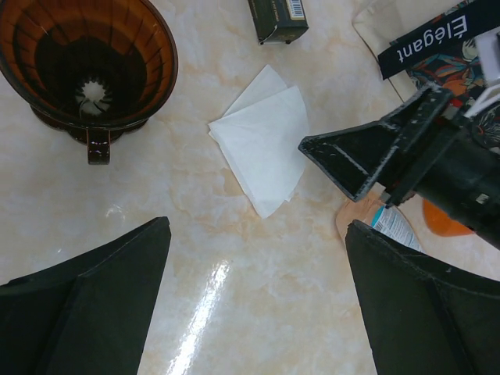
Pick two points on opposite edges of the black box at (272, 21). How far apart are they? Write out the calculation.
Actual size ≈ 5.8 cm
Edges: (254, 22), (306, 20)
Size in the image = sqrt((306 - 254)^2 + (22 - 20)^2) = 52 px
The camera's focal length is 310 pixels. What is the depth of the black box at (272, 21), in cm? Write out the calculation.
Distance from the camera = focal length * actual size / size in the image = 310 * 5.8 / 52 = 34.6 cm
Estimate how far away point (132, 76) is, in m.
0.24
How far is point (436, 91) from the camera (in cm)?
20.6
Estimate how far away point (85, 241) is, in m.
0.25
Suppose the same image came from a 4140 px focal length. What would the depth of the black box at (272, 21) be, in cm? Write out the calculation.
Distance from the camera = focal length * actual size / size in the image = 4140 * 5.8 / 52 = 461.8 cm
